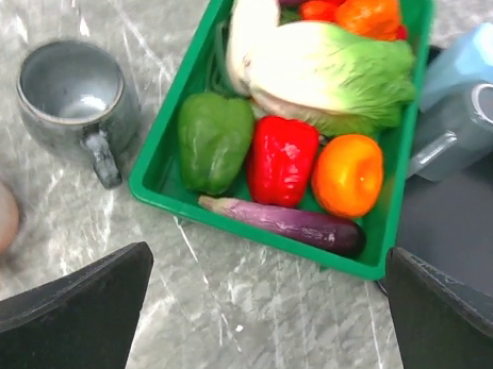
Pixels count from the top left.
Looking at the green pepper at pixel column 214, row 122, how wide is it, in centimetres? 6.2 centimetres
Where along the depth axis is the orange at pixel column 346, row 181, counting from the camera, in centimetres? 39.8 centimetres
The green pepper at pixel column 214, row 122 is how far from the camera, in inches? 14.7 inches
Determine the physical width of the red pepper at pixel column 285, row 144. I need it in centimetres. 6.0 centimetres
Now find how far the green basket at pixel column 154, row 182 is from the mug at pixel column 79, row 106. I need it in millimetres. 104 millimetres
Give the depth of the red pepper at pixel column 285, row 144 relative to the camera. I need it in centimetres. 39.0 centimetres
